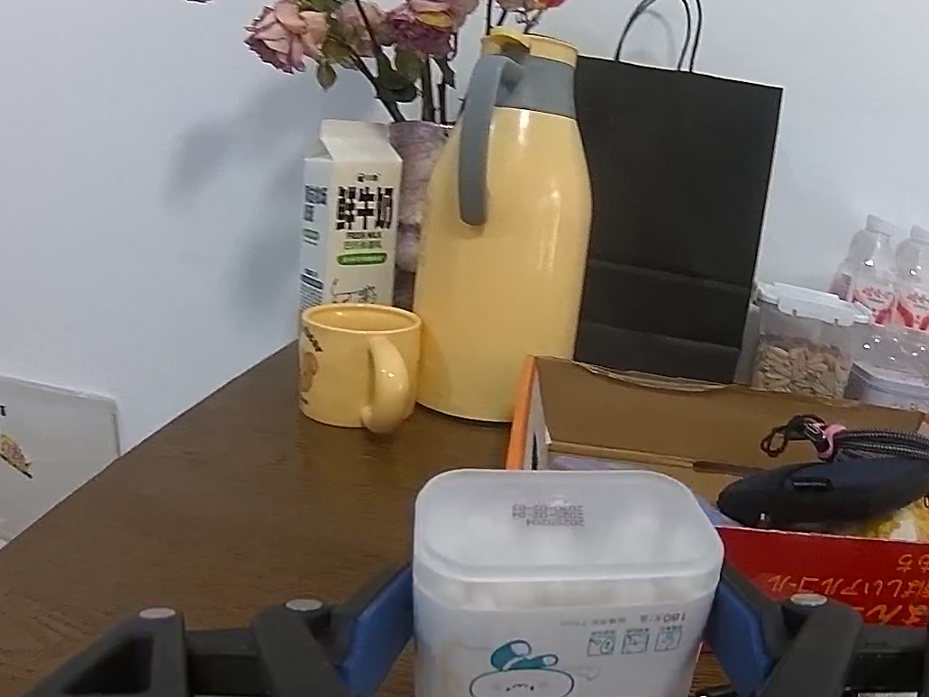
(1) The yellow mug is fixed in place; which horizontal direction should the black paper bag near (680,147) be shifted to reach it?
Solution: Left
(2) Which horizontal direction does the yellow thermos jug take toward the yellow mug in this image, right or left?
Solution: Left
(3) Looking at the gripper camera image, is the yellow thermos jug wider than 32 cm? Return a boolean.
Solution: False
